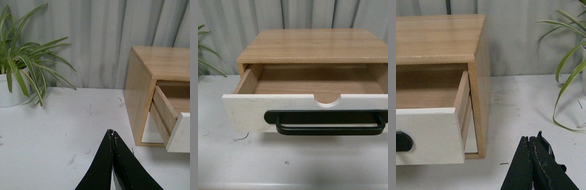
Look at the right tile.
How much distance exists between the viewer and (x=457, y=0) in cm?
58.3

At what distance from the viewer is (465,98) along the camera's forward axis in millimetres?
317

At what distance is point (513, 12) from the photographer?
0.603 m

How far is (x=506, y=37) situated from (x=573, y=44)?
0.631ft

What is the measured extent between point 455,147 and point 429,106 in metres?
0.127

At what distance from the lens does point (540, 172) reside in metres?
0.076

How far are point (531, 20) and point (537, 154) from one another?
1.905 feet

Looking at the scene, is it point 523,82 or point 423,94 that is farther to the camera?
point 523,82

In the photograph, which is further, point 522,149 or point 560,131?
point 560,131

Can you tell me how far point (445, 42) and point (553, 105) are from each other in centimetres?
32.6

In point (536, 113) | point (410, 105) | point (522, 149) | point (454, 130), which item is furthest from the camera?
point (536, 113)

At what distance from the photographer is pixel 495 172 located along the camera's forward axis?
1.357 ft

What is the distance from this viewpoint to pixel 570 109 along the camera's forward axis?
0.558 meters

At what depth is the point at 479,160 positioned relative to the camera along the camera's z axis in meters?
0.439

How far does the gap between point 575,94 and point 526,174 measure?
58.1cm

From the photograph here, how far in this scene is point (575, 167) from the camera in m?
0.415

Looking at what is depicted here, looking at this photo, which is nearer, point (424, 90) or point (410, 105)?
point (410, 105)

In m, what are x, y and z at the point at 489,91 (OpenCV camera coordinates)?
(-0.004, -0.008, 0.559)

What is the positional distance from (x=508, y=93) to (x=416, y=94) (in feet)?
0.976

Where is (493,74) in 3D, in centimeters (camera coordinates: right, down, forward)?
(0.9, -6.3, 72.8)

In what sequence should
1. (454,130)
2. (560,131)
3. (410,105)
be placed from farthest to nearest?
(560,131)
(410,105)
(454,130)

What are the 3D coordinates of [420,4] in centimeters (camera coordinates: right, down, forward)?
(-18.1, -23.1, 58.9)

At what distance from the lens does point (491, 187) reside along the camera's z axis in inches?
15.32
